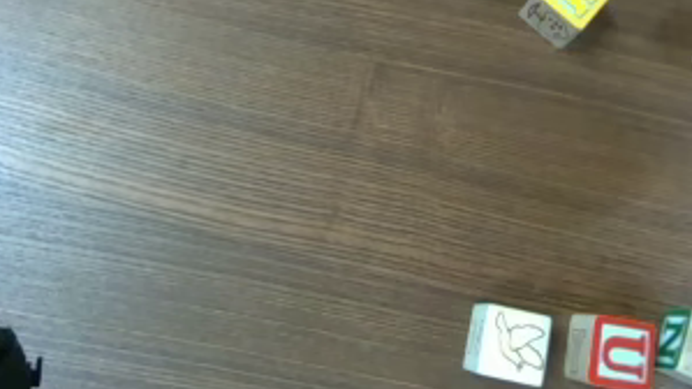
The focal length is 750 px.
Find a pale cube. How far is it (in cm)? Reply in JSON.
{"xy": [505, 353], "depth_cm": 32.8}
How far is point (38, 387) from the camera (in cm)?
32.4
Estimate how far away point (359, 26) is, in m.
0.387
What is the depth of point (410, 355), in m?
0.347
